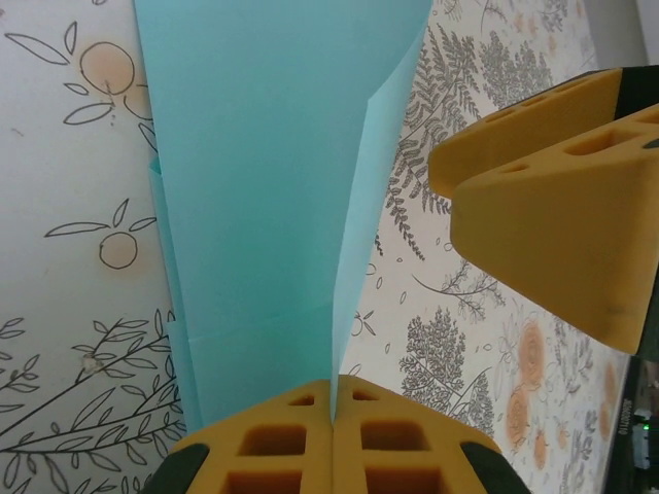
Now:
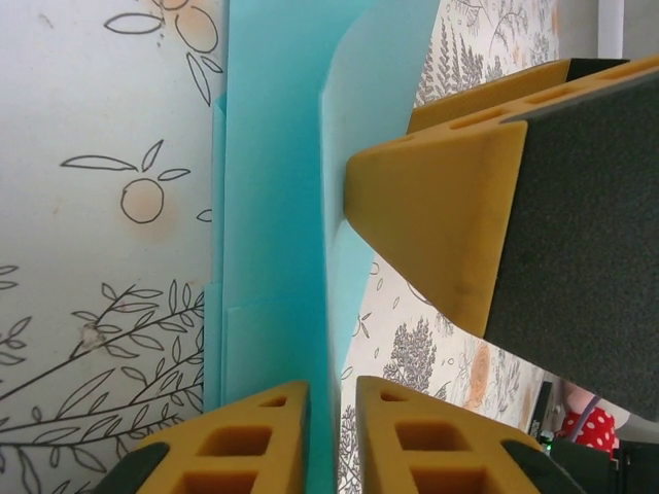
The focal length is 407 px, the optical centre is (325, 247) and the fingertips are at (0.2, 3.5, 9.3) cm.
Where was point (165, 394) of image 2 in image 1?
[164, 404]
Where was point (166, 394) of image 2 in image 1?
[165, 404]
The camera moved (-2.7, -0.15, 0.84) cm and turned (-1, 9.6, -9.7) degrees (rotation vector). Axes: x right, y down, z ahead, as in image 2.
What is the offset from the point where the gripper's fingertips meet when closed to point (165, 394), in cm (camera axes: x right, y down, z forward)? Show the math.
In image 1: (164, 404)
Lens distortion: small
With the camera's turn undone = (164, 404) rotated by (1, -9.6, 9.7) degrees = (54, 372)
Parallax in x = 54 - 165 = -111 px
Pixels from centre = 54 - 325 = -271 px
Depth = (focal length · move right - pixels from centre · move ahead) / parallax = (407 · (-2.7) - (-271) · 0.84) / (-111) = (-1098.9 - (-227.64)) / (-111) = -871.26 / (-111) = 7.8 cm
Right of the camera = (x - centre x) · depth / focal length = (165 - 325) · 7.8 / 407 = -3.1 cm
Down from the camera = (y - centre y) · depth / focal length = (394 - 247) · 7.8 / 407 = 2.8 cm
Offset = (right, down, depth) - fingertips = (-3.1, 2.8, 7.8) - (0.2, 3.5, 9.3) = (-3.3, -0.7, -1.5) cm
Between the fingers? maybe
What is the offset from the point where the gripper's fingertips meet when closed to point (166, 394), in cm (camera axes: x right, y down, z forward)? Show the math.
In image 1: (165, 404)
Lens distortion: small
With the camera's turn undone = (165, 404) rotated by (1, -9.6, 9.7) degrees = (55, 372)
Parallax in x = 55 - 166 = -111 px
Pixels from centre = 55 - 325 = -270 px
Depth = (focal length · move right - pixels from centre · move ahead) / parallax = (407 · (-2.7) - (-270) · 0.84) / (-111) = (-1098.9 - (-226.8)) / (-111) = -872.1 / (-111) = 7.9 cm
Right of the camera = (x - centre x) · depth / focal length = (166 - 325) · 7.9 / 407 = -3.1 cm
Down from the camera = (y - centre y) · depth / focal length = (394 - 247) · 7.9 / 407 = 2.9 cm
Offset = (right, down, depth) - fingertips = (-3.1, 2.9, 7.9) - (0.2, 3.5, 9.3) = (-3.3, -0.6, -1.4) cm
Between the fingers? maybe
